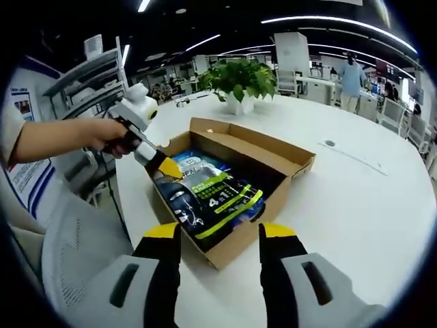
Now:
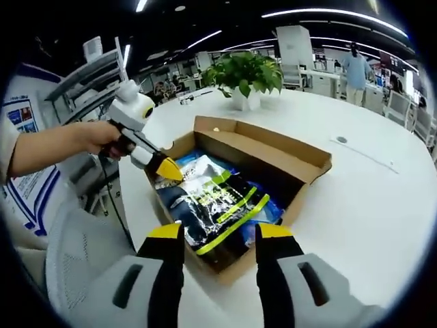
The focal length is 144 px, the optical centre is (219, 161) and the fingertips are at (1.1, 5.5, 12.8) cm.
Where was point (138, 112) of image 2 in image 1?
[145, 112]
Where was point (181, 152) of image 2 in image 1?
[177, 150]
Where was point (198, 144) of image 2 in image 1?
[193, 143]
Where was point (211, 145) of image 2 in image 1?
[205, 144]
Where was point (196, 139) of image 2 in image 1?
[192, 138]
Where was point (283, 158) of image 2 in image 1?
[270, 157]
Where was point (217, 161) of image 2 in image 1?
[209, 159]
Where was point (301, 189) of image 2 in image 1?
[283, 182]
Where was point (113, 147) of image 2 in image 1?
[116, 143]
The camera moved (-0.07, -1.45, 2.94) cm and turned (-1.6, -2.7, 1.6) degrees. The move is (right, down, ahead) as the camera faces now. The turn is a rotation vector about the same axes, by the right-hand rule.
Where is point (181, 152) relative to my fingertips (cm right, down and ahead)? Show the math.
Match in image 1: (177, 150)
Lens distortion: small
Without the rotation = (177, 150) rotated by (1.6, 2.7, -1.6) degrees = (184, 147)
Shift in y = 147 - 152 = -5 px, too small to triangulate
Estimated depth ≈ 35.3 cm
Right of the camera ≈ -9.5 cm
Down from the camera ≈ -2.2 cm
From the fingertips = (right, down, depth) - fingertips = (-9.5, -2.2, 35.3) - (1.1, 5.5, 12.8) = (-10.6, -7.7, 22.5) cm
Between the fingers? no
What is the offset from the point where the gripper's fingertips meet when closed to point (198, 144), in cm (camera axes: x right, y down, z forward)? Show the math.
Match in image 1: (193, 143)
Lens distortion: small
Without the rotation = (193, 143) rotated by (1.6, 2.7, -1.6) degrees = (199, 140)
Shift in y = 140 - 144 = -4 px, too small to triangulate
Estimated depth ≈ 36.7 cm
Right of the camera = (x - centre x) × depth / focal length = (198 - 219) × 36.7 / 144 = -5.4 cm
Down from the camera = (y - centre y) × depth / focal length = (144 - 161) × 36.7 / 144 = -4.3 cm
From the fingertips = (right, down, depth) - fingertips = (-5.4, -4.3, 36.7) - (1.1, 5.5, 12.8) = (-6.5, -9.8, 23.9) cm
Between the fingers? no
